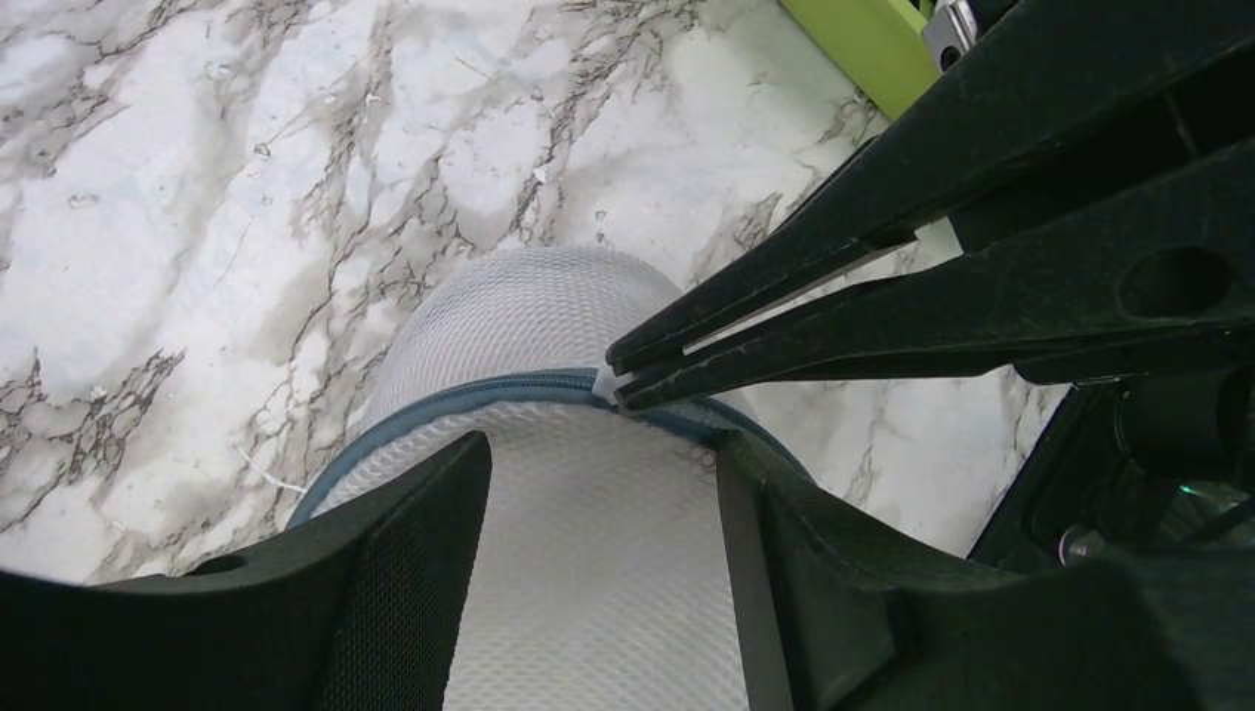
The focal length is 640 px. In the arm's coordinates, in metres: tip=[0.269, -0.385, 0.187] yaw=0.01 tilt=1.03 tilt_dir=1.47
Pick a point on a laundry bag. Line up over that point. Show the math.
Laundry bag: pixel (591, 594)
Spot straight below the gripper: (601, 443)
Gap right in the image ≈ 0.000 m
Gap up in the image ≈ -0.037 m
Image right, in the arm's axes = (cos(yaw), sin(yaw)) = (cos(0.01), sin(0.01)) = (1.000, 0.010)
Image up, in the arm's axes = (-sin(yaw), cos(yaw)) = (-0.010, 1.000)
Move = gap right × image right + gap up × image up = 0.000 × (1.000, 0.010) + (-0.037) × (-0.010, 1.000) = (0.000, -0.037) m
New position = tip + move = (0.269, -0.385) + (0.000, -0.037) = (0.269, -0.422) m
Distance to move = √(0.000² + (-0.037)²) = 0.037 m
Lined up already (within 0.02 m)? 0.037 ≥ 0.02, so no
